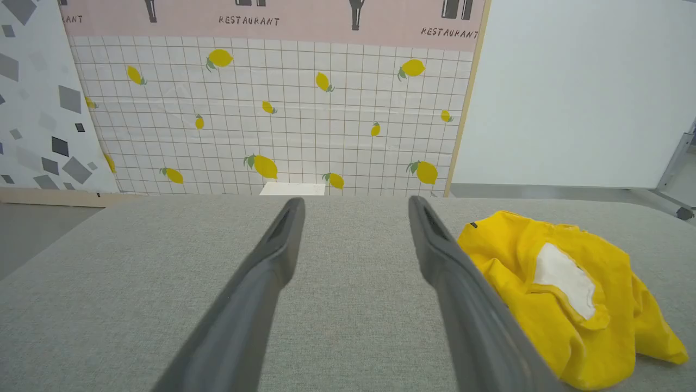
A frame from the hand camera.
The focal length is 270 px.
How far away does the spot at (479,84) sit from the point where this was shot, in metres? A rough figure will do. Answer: 1.02 m
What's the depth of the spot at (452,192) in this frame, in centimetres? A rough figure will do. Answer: 123 cm
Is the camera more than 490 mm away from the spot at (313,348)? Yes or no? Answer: No
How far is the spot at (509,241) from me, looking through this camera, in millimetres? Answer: 270 mm
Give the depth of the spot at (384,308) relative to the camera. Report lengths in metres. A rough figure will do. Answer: 0.25 m
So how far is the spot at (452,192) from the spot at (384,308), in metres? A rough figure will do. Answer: 1.09 m
